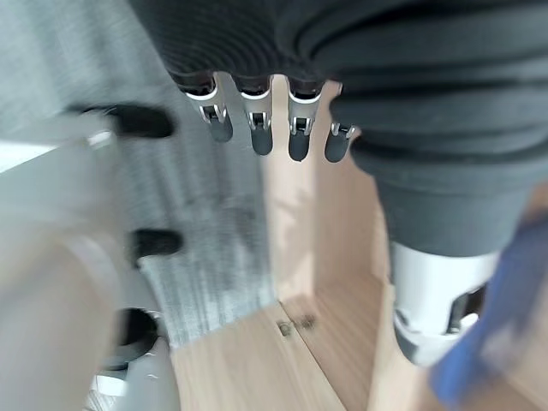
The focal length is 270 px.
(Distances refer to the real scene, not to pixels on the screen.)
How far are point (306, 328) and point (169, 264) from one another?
0.397m

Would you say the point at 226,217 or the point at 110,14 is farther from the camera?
the point at 226,217

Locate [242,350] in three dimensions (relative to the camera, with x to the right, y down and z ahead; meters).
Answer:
(-0.095, 0.333, 0.690)

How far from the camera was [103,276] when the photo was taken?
227 mm

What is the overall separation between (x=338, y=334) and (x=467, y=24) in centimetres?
72.5

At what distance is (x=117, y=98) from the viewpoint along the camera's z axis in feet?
1.732

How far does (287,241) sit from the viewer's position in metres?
0.776

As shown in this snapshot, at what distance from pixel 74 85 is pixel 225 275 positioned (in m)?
0.556

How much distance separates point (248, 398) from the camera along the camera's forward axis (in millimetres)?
593

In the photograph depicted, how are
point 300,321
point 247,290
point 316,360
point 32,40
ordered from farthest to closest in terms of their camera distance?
point 247,290 → point 300,321 → point 316,360 → point 32,40

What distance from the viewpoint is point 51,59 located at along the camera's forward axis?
466mm

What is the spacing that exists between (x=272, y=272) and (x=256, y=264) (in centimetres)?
6.6

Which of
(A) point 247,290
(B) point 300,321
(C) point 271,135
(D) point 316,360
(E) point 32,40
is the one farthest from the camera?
(A) point 247,290

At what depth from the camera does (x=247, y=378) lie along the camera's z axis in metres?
0.629

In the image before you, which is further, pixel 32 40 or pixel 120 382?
pixel 32 40

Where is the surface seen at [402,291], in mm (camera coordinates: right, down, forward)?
(32, 19, 71)

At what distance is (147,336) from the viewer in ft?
1.223

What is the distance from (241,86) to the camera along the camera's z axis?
13.4 cm

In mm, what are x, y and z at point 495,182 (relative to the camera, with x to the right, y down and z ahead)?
(38, -7, 48)

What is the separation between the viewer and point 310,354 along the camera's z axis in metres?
0.647

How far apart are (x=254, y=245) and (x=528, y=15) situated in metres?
0.788

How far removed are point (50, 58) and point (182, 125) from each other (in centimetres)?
23.7
